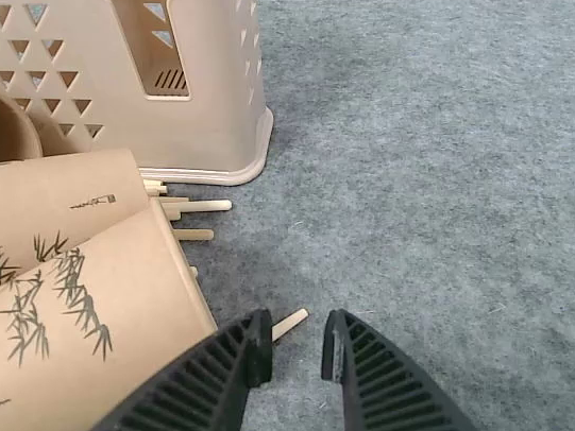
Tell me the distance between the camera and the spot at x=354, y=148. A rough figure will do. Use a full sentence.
The distance from the camera to the spot at x=354, y=148 is 0.29 metres.
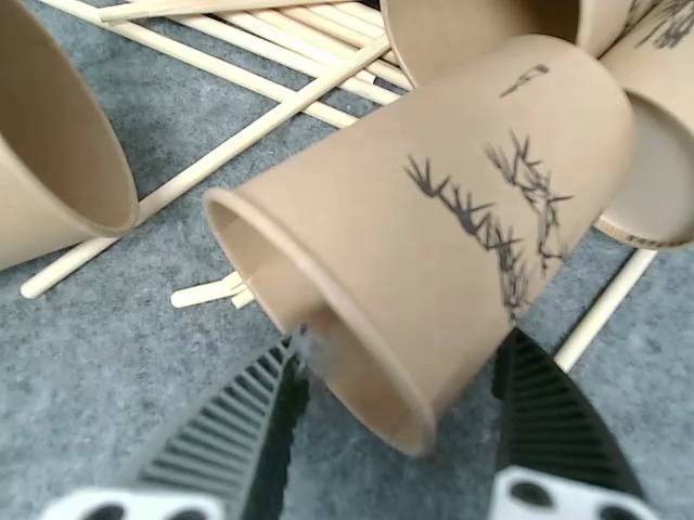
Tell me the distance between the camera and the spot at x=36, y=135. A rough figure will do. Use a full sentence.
The distance from the camera to the spot at x=36, y=135 is 0.15 metres.
